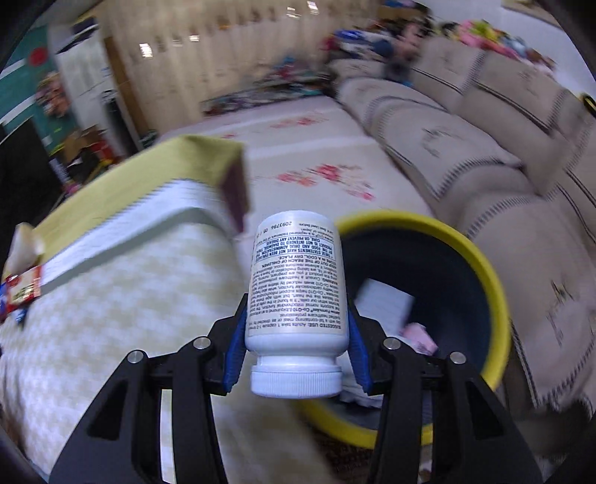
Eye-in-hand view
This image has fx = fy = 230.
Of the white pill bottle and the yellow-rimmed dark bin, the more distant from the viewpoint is the yellow-rimmed dark bin.
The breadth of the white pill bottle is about 4 centimetres.
